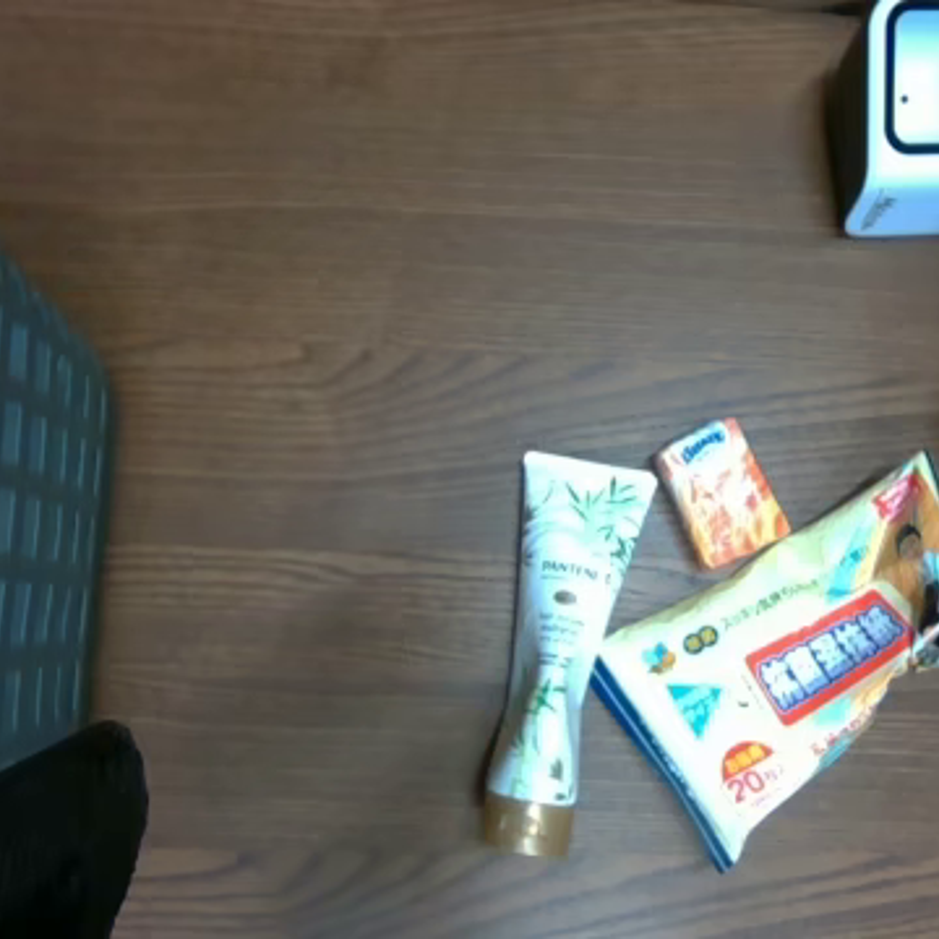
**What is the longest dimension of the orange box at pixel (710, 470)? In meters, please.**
0.074 m

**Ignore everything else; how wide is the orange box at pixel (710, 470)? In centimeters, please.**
5.2 cm

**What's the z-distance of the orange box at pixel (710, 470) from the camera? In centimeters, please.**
48.3 cm

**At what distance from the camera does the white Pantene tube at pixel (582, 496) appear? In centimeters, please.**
48.1 cm

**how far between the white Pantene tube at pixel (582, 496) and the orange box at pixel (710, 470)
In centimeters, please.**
7.4 cm

